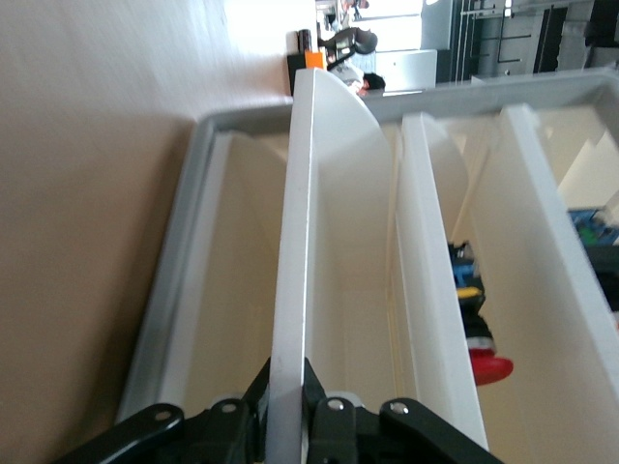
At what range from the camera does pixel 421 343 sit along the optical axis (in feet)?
0.631

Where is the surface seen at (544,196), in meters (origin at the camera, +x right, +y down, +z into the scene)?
(0.129, -0.022, 0.207)

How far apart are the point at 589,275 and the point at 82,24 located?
0.837ft

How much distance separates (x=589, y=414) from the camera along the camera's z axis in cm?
16.5

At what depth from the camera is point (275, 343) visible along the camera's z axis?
14.3 centimetres

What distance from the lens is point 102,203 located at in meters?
0.165

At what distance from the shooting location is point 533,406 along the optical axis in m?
0.204

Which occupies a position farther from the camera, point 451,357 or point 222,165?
point 222,165

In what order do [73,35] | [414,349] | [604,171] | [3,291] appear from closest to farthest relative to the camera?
[3,291], [73,35], [414,349], [604,171]

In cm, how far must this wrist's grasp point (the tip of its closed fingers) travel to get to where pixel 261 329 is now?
13.8

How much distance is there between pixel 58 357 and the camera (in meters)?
0.138

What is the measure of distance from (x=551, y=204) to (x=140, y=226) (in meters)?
0.221

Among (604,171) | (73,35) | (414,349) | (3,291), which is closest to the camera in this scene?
(3,291)

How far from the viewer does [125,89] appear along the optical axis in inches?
7.28

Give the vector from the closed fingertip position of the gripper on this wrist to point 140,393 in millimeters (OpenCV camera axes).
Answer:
(-69, 11, 8)

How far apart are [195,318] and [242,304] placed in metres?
0.065

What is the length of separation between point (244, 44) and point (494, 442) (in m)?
0.418

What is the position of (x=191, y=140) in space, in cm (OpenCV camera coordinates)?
(-8.3, -6.6, 25.8)

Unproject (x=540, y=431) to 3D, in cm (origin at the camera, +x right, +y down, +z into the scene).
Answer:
(12.1, 10.4, 19.8)

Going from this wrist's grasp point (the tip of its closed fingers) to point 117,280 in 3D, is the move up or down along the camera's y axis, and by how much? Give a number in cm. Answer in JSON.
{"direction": "up", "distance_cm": 4.1}

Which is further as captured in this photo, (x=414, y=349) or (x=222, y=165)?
(x=222, y=165)

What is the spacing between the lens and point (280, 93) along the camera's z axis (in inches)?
24.14

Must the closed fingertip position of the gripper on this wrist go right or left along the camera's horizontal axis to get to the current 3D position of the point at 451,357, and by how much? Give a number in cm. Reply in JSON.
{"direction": "right", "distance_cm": 7.2}

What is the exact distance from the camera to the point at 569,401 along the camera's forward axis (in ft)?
0.580

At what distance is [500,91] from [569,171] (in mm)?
87

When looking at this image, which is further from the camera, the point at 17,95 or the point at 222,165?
the point at 222,165

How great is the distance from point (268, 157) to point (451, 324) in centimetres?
17.4
